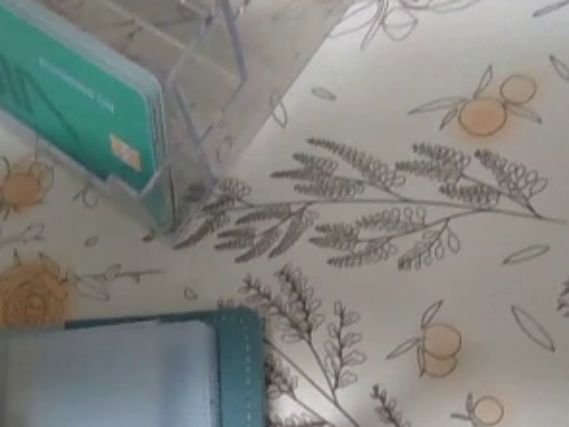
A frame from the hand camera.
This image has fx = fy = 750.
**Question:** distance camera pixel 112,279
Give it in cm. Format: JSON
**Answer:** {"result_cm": 21.6}

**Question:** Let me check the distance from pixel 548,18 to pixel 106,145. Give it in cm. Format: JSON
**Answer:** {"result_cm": 12.1}

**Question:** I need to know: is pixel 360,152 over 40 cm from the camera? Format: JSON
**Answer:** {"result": false}

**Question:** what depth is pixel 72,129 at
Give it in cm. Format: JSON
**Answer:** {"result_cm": 20.8}

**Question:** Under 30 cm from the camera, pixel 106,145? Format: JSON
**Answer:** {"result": true}

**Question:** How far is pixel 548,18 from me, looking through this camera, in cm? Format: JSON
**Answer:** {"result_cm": 21.3}

